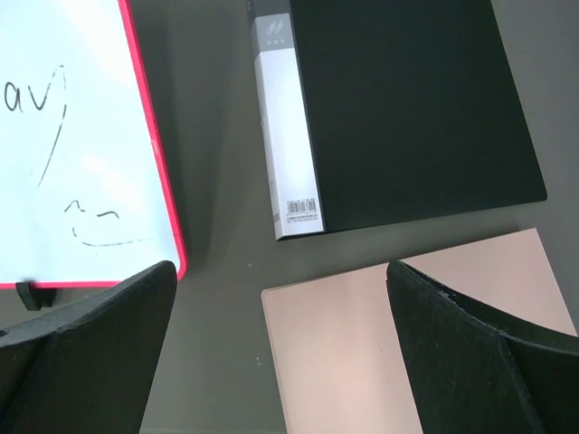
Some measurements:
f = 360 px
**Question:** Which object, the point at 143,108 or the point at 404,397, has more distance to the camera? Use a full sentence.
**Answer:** Of the point at 143,108 and the point at 404,397, the one sitting further away is the point at 404,397.

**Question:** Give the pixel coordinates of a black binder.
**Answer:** 407,99

